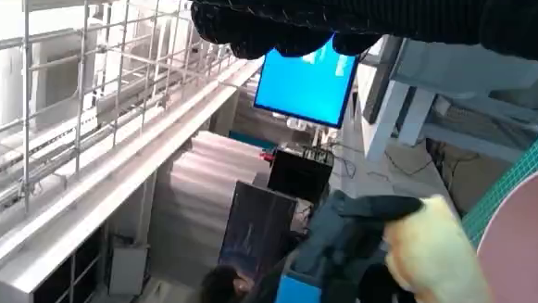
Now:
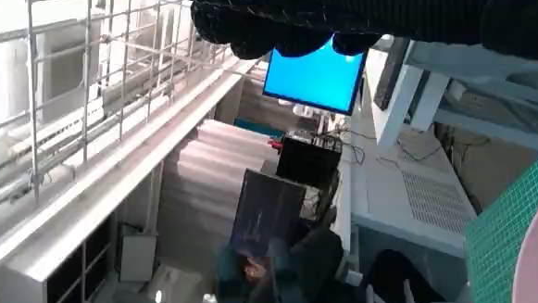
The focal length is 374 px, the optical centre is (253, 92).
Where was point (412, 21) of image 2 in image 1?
on the gripper
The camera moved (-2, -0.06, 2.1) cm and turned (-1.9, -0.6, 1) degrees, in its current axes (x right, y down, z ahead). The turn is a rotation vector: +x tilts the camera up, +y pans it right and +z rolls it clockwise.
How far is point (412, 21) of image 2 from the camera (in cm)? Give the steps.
In image 1: it moves with the camera, so can't triangulate
Depth by eye: about 5.9 cm
